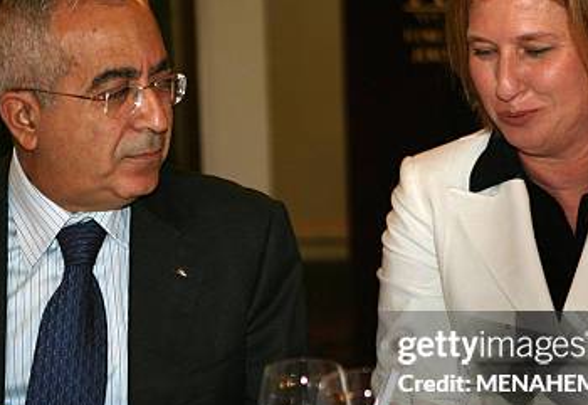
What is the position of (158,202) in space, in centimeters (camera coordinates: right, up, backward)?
(-20, 0, -200)

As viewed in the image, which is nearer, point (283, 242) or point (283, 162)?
point (283, 242)

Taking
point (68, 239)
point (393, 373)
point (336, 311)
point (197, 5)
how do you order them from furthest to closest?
point (336, 311) → point (197, 5) → point (68, 239) → point (393, 373)

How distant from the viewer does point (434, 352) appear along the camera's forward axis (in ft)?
6.45

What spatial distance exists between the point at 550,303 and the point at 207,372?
51cm

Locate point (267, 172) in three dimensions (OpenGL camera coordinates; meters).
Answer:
(-0.08, 0.09, -4.05)

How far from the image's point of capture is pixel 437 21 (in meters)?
4.10

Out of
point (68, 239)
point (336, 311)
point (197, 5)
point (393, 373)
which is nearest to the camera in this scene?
point (393, 373)

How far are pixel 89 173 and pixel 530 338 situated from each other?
0.69 metres

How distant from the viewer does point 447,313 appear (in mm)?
2046

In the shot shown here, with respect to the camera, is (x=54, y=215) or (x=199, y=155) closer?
(x=54, y=215)

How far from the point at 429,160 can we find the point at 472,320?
262 millimetres

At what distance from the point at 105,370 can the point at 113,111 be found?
35cm

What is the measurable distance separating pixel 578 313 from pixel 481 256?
0.16m

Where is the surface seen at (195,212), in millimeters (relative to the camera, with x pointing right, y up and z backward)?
(-142, -15, -1997)

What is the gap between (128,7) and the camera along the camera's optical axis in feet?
6.21

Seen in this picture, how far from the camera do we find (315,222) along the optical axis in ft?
20.4

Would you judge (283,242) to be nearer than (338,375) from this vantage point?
No

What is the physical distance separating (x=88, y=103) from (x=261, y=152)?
83.4 inches

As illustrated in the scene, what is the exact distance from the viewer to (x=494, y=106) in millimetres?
2013

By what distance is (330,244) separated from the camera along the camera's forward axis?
6252 mm

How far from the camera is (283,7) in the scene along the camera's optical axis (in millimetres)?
6019

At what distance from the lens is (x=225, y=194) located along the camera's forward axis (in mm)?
2018
